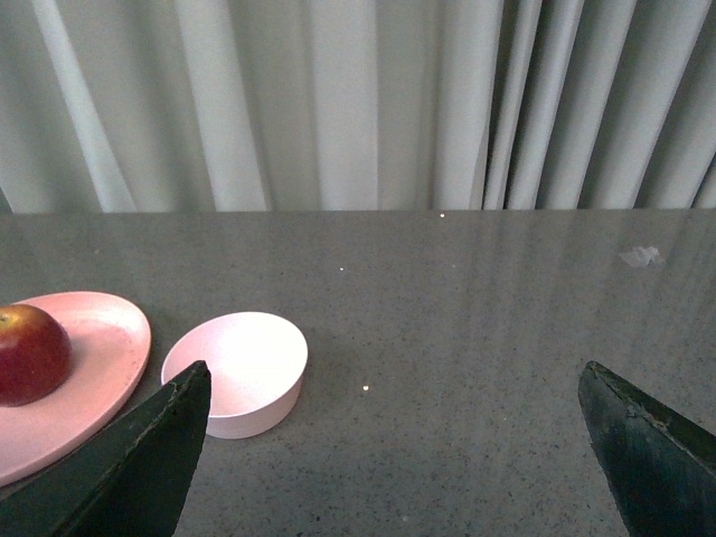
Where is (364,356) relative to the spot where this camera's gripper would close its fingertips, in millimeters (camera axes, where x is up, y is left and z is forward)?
(-58, 2, 336)

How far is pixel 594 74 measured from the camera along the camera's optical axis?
571 millimetres

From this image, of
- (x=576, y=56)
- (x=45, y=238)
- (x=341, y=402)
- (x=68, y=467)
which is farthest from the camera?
(x=45, y=238)

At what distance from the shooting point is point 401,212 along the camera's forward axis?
0.717m

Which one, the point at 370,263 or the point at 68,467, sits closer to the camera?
the point at 68,467

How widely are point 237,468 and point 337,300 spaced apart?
0.222 metres

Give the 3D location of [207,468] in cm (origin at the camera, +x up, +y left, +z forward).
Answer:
(-14.8, 11.5, 33.6)

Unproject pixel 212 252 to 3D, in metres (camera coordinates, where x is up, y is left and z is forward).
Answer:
(0.030, 0.200, 0.607)

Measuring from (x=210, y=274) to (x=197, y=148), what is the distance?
0.793ft

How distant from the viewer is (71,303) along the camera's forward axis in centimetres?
48.3

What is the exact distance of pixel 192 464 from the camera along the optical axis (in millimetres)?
92

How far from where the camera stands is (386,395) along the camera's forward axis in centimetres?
39.4

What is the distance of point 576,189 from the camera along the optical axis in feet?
2.227

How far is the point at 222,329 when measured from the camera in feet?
1.379

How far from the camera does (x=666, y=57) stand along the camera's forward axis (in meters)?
0.560

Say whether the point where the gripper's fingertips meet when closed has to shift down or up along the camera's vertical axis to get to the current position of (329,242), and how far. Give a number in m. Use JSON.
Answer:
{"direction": "up", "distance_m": 0.067}

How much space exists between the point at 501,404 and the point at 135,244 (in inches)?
20.61

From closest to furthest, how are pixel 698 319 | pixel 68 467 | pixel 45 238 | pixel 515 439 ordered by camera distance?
pixel 68 467 < pixel 515 439 < pixel 698 319 < pixel 45 238

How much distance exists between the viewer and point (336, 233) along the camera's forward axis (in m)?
0.654

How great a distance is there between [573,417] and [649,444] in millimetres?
334

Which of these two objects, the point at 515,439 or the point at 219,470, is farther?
the point at 515,439

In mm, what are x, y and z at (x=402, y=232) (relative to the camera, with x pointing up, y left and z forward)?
(62, -64, 658)

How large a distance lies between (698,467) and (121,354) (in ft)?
1.534

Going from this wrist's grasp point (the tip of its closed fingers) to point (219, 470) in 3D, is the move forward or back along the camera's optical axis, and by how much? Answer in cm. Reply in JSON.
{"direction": "forward", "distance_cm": 23.4}

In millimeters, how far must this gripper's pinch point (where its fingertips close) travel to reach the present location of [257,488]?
272

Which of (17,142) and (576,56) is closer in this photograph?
(576,56)

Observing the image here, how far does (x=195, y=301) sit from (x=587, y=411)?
481mm
